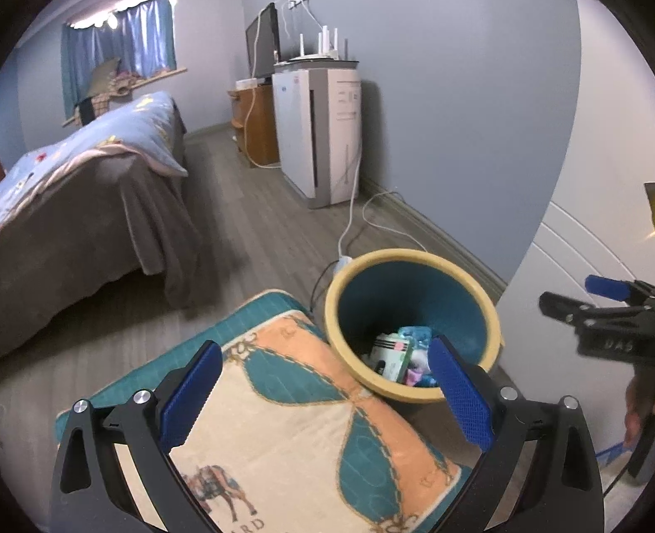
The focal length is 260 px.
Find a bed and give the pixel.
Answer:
(76, 193)

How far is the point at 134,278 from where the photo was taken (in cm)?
75.1

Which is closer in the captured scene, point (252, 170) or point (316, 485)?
point (316, 485)

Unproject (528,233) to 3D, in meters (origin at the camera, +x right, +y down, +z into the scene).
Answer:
(0.498, -0.083, 0.490)

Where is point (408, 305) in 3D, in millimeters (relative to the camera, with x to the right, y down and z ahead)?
(156, 76, 474)

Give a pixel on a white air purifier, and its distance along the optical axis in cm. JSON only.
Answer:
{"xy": [322, 130], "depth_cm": 82.7}

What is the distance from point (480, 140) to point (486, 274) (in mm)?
378

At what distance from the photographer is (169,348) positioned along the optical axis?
0.565 meters

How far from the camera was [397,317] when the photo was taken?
1.613 feet

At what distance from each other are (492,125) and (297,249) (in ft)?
2.287

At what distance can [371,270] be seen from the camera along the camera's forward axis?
410 millimetres

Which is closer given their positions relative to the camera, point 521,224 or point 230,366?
point 230,366

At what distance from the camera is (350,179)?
3.314 feet

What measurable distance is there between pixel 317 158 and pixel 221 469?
936 millimetres

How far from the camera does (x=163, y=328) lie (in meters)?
0.609

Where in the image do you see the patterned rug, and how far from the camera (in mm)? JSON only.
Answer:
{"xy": [293, 432], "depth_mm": 244}

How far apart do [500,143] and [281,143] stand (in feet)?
3.003

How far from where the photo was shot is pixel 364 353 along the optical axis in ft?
1.578

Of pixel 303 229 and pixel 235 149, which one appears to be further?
pixel 235 149

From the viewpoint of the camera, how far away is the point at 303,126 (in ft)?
2.635
